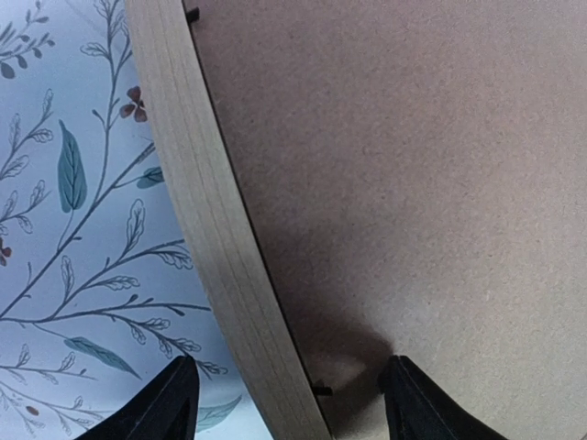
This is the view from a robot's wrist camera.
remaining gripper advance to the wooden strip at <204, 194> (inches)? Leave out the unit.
0.4

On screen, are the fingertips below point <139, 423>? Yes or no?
no

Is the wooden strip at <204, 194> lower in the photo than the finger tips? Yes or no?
no

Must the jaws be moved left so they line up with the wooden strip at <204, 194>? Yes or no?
yes

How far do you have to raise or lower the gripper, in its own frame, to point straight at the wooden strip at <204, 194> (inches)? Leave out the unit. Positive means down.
-2.3

